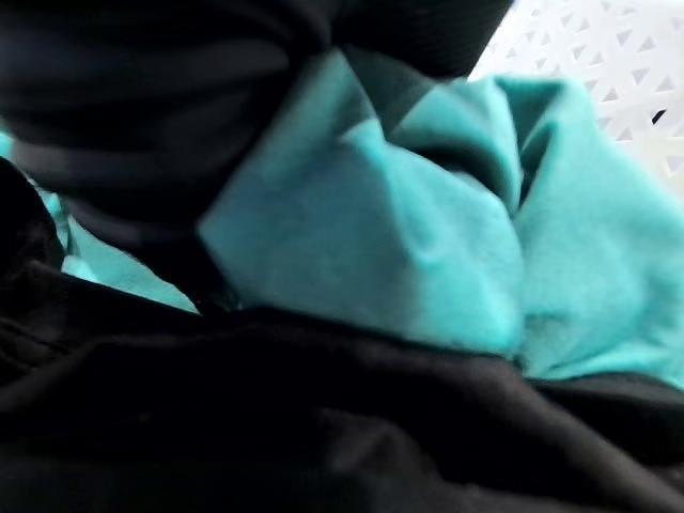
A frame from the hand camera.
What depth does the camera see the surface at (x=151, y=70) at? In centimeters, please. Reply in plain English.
From the viewpoint of this photo, the surface at (x=151, y=70) is 6.4 cm away.

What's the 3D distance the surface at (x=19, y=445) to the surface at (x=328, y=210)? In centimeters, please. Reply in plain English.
Straight-line distance, the surface at (x=19, y=445) to the surface at (x=328, y=210): 7.0 cm.

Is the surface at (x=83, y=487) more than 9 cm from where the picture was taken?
no

